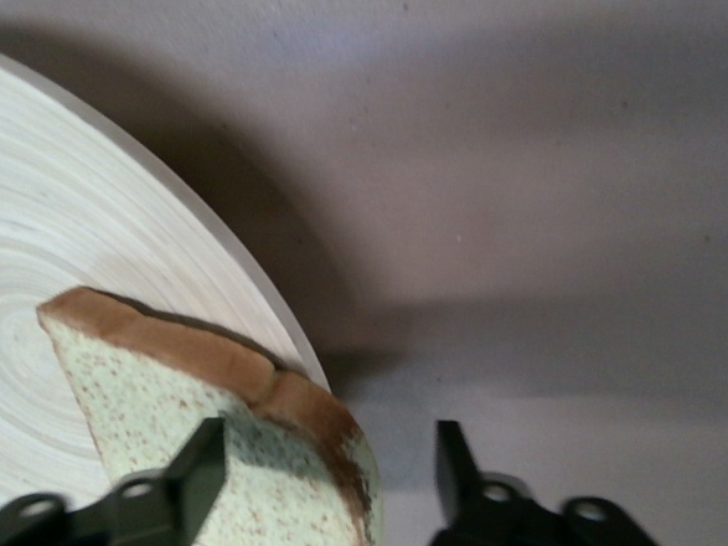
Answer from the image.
fingertip-to-plate at pixel (65, 251) lateral offset: 10.5 cm left
L/R of the bread at pixel (164, 387) w.r.t. gripper: Left
hand-cam up/down offset from the gripper axis to the plate at pixel (65, 251): 6.2 cm up
